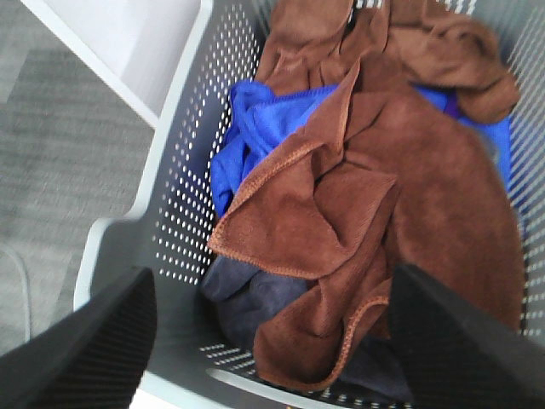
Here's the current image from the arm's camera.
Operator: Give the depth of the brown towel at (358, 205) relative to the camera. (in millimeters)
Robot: 286 mm
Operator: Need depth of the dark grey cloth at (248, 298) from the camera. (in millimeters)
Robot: 340 mm
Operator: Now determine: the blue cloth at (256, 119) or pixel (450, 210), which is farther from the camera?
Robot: The blue cloth at (256, 119)
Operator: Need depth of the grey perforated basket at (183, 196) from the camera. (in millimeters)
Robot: 341 mm
